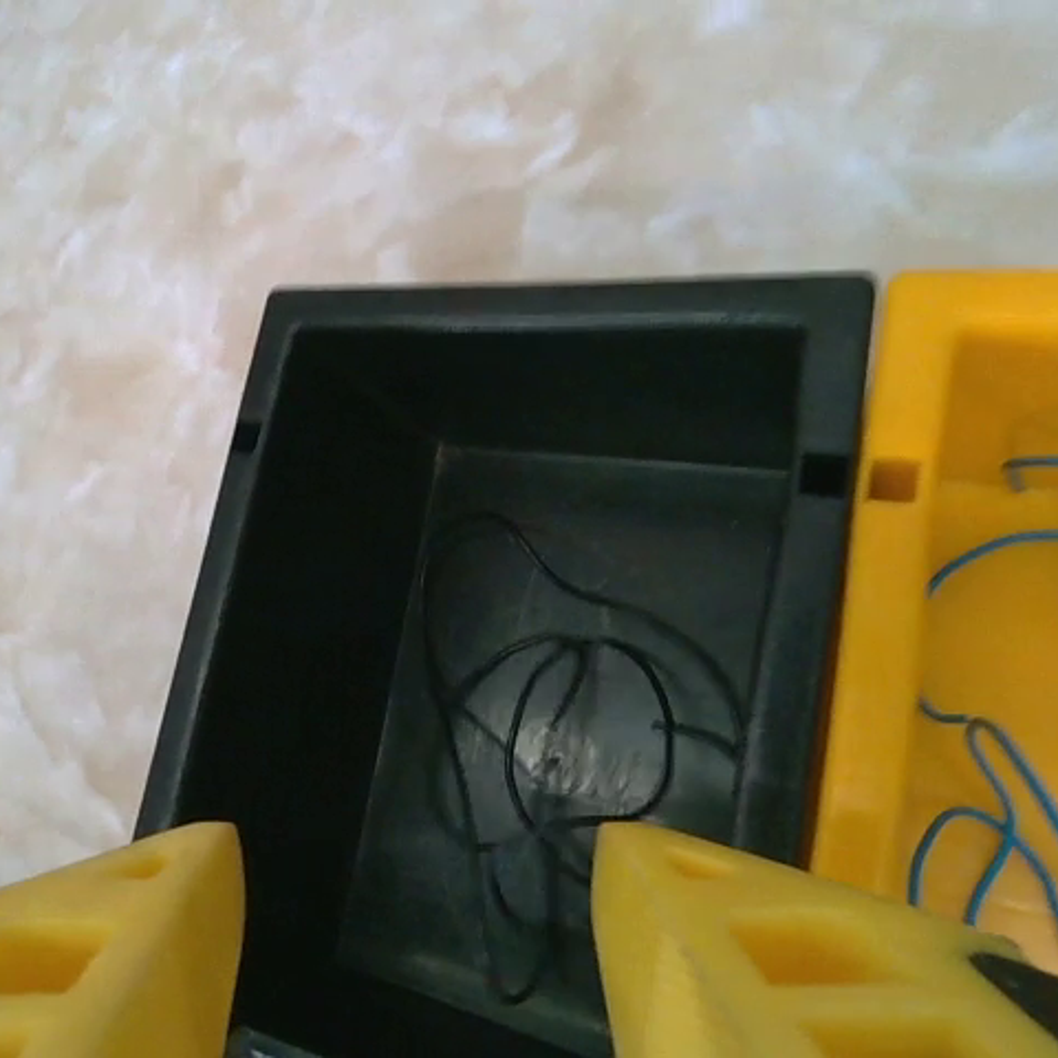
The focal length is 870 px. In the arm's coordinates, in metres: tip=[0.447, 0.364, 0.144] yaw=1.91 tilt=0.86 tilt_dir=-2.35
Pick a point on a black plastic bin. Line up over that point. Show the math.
Black plastic bin: at (660, 430)
Where the gripper would land: (657, 831)
Gap right in the picture ≈ 0.013 m
Gap up in the picture ≈ 0.089 m
Picture right, in the arm's axes = (cos(yaw), sin(yaw)) = (cos(1.91), sin(1.91)) = (-0.333, 0.943)
Picture up, in the arm's axes = (-sin(yaw), cos(yaw)) = (-0.943, -0.333)
Move = gap right × picture right + gap up × picture up = 0.013 × (-0.333, 0.943) + 0.089 × (-0.943, -0.333) = (-0.088, -0.017) m
Target = tip + move = (0.447, 0.364) + (-0.088, -0.017) = (0.359, 0.347) m
Length of the move = √((-0.088)² + (-0.017)²) = 0.090 m
Lined up already (within 0.02 m)? 0.090 ≥ 0.02, so no
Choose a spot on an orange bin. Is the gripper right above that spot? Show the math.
Orange bin: at (997, 364)
Where the gripper would land: (657, 831)
Gap right in the picture ≈ 0.072 m
Gap up in the picture ≈ 0.073 m
Picture right, in the arm's axes = (cos(yaw), sin(yaw)) = (cos(1.91), sin(1.91)) = (-0.333, 0.943)
Picture up, in the arm's axes = (-sin(yaw), cos(yaw)) = (-0.943, -0.333)
Move = gap right × picture right + gap up × picture up = 0.072 × (-0.333, 0.943) + 0.073 × (-0.943, -0.333) = (-0.093, 0.044) m
Target = tip + move = (0.447, 0.364) + (-0.093, 0.044) = (0.354, 0.408) m
Length of the move = √((-0.093)² + 0.044²) = 0.103 m
Lined up (within 0.02 m)? 0.103 ≥ 0.02, so no
